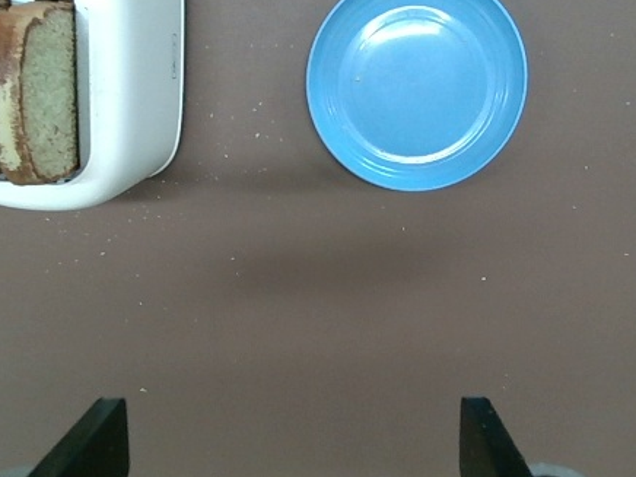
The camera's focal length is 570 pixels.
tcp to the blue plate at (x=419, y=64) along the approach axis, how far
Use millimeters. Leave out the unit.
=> 370
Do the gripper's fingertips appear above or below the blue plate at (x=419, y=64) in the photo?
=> below
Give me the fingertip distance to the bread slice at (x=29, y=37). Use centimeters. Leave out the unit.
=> 25.6
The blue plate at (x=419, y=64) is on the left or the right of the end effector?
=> right
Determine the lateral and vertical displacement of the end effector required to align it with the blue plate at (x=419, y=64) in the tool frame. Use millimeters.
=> 90 to the right and 151 up
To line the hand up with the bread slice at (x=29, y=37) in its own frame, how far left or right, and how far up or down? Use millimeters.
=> 154 to the left and 136 up
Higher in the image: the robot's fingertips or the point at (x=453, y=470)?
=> the robot's fingertips
